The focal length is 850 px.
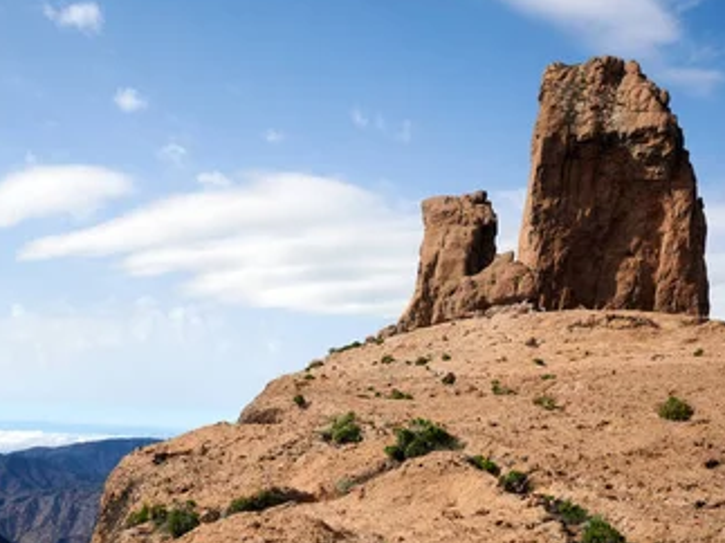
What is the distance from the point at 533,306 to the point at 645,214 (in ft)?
29.9

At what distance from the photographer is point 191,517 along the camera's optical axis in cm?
2335

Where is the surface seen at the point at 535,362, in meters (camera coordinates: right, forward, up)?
(8.07, 40.70, -4.30)

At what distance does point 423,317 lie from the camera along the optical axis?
57735 millimetres

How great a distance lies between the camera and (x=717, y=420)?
28060 millimetres

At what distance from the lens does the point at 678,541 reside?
61.3 feet

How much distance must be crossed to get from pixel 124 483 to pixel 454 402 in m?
13.4

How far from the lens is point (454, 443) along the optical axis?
27168 millimetres

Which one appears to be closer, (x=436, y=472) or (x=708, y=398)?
(x=436, y=472)

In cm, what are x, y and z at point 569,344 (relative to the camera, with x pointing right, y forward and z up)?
(1025, 4339, -367)

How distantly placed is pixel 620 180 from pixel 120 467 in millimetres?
36901

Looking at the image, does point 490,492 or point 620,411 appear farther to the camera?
point 620,411

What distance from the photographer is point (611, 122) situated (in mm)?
54694

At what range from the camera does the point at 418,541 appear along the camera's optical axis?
1971 centimetres

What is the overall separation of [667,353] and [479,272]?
19.1m

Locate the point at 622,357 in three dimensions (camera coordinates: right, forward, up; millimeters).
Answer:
(11834, 39927, -3980)

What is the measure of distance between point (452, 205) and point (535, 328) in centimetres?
1671

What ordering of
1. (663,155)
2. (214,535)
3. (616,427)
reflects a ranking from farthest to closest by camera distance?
(663,155) > (616,427) > (214,535)

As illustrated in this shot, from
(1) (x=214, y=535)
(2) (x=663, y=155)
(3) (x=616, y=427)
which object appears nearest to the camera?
(1) (x=214, y=535)

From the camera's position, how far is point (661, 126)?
52.9 meters

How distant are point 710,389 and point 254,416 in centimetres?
1733

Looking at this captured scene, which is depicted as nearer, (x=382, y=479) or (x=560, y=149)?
(x=382, y=479)

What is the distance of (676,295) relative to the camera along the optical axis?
172ft
